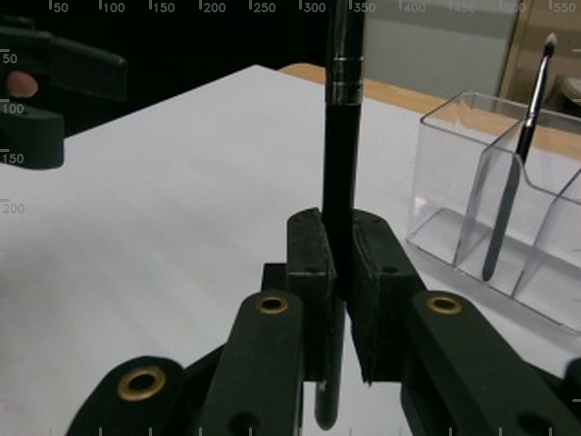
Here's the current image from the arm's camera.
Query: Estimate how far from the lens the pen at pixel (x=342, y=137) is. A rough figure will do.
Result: about 0.08 metres
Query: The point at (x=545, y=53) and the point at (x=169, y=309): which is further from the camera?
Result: the point at (x=169, y=309)
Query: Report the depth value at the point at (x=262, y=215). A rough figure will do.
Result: about 0.34 metres
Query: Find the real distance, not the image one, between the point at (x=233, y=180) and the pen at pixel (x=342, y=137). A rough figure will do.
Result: about 0.32 metres
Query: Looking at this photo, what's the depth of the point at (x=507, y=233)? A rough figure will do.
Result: about 0.23 metres
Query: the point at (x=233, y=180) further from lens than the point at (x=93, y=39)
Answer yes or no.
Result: no
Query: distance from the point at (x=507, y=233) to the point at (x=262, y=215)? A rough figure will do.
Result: about 0.19 metres
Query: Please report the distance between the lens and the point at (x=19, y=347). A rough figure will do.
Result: about 0.26 metres
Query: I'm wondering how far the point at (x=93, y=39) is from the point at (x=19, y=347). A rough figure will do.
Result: about 1.03 metres
